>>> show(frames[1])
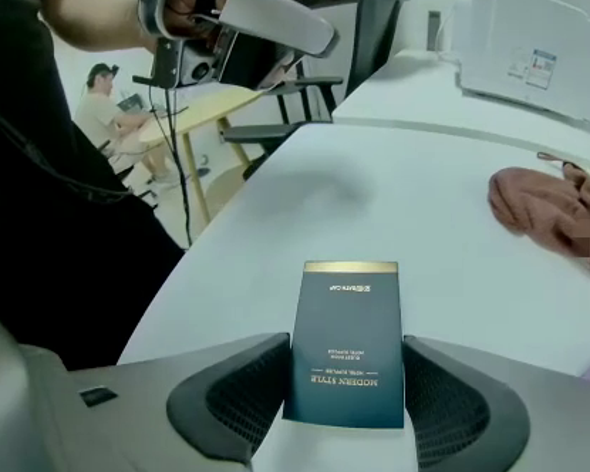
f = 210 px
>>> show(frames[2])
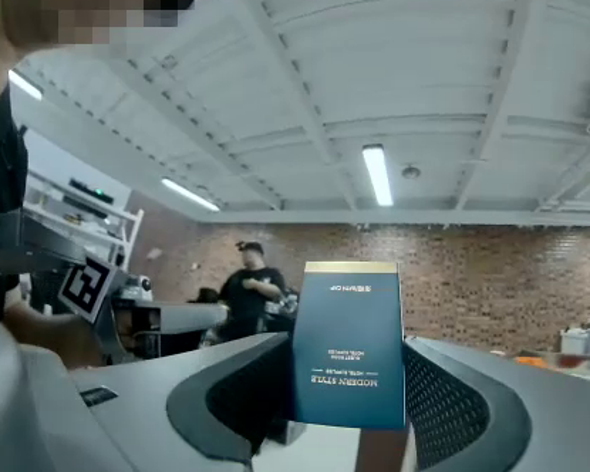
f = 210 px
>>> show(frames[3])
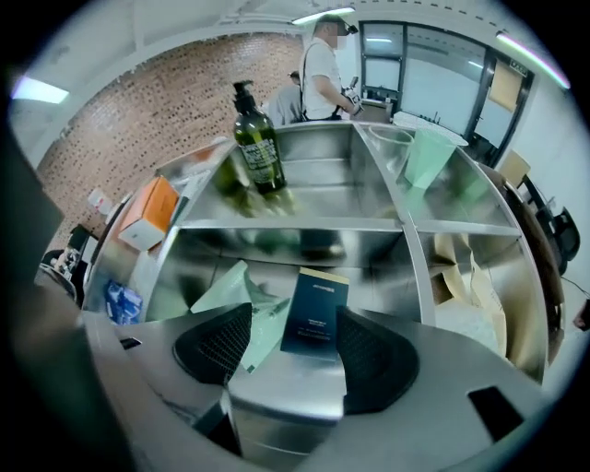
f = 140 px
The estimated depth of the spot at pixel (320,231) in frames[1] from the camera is 217 millimetres.
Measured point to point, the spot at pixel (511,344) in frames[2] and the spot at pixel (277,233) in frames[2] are 5350 millimetres apart.
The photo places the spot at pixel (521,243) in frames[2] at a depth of 2644 millimetres.
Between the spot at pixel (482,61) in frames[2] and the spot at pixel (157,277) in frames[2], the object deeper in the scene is the spot at pixel (157,277) in frames[2].
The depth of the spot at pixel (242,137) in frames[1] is 736 millimetres.
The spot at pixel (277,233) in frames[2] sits 5196 millimetres from the camera.
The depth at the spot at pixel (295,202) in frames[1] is 257 millimetres.
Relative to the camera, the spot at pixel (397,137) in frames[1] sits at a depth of 292 millimetres.
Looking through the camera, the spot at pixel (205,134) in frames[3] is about 2453 millimetres away.
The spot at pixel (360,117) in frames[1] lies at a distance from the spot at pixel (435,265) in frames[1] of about 302 millimetres.
